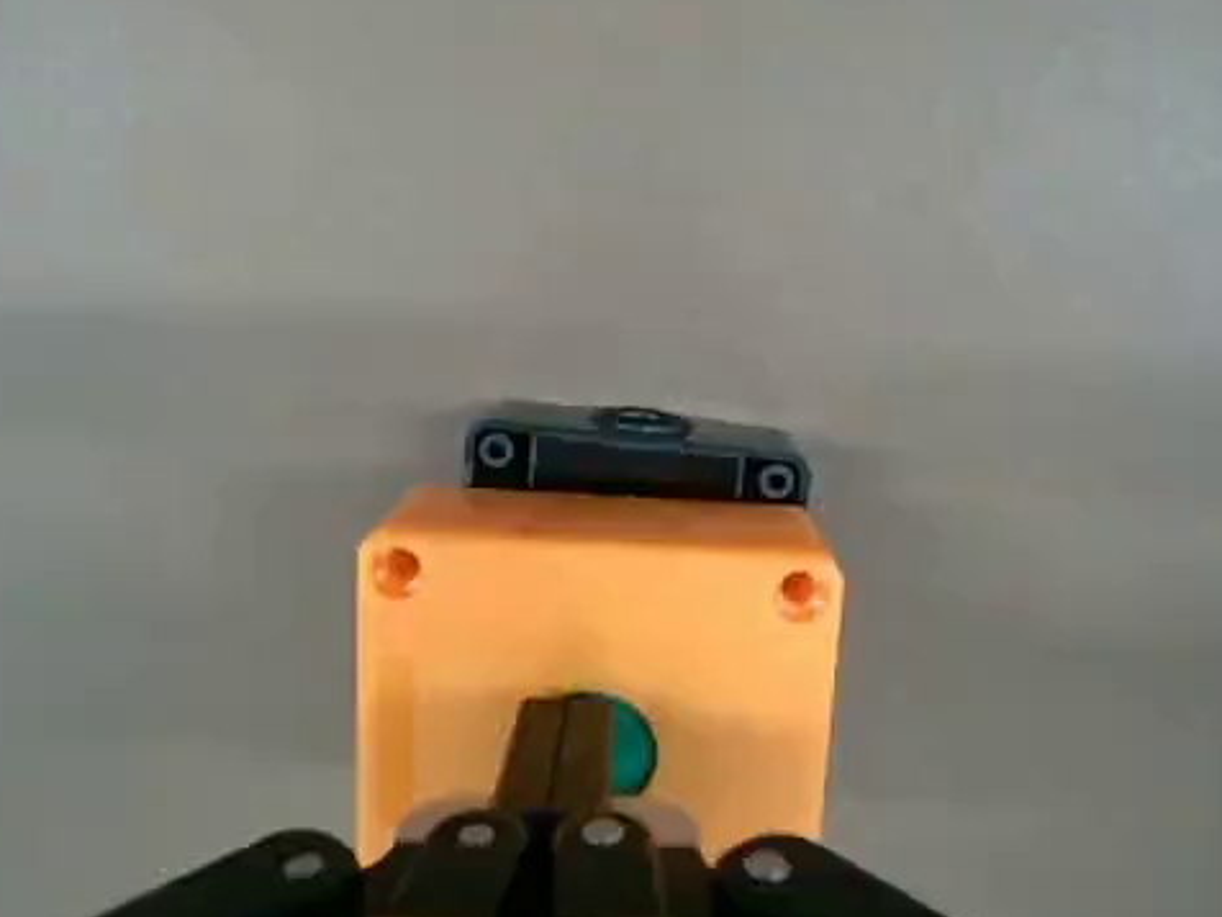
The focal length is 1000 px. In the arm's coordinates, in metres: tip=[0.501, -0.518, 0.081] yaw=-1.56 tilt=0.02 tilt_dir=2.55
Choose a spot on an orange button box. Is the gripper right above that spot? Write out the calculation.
Orange button box: at (596, 663)
Spot straight below the gripper: (598, 594)
Error right in the picture ~ 0.004 m
Error up in the picture ~ 0.013 m, after correcting for the viewing angle (in raw pixels, the point is below the landing spot)
Picture right, in the arm's axes = (cos(yaw), sin(yaw)) = (cos(-1.56), sin(-1.56)) = (0.011, -1.000)
Picture up, in the arm's axes = (-sin(yaw), cos(yaw)) = (1.000, 0.011)
Move = error right * picture right + error up * picture up = 0.004 * (0.011, -1.000) + 0.013 * (1.000, 0.011) = (0.013, -0.004) m
Target = tip + move = (0.501, -0.518) + (0.013, -0.004) = (0.514, -0.522) m
Length of the move = sqrt(0.013**2 + (-0.004)**2) = 0.014 m
Lined up (within 0.02 m)? 0.014 < 0.02, so yes
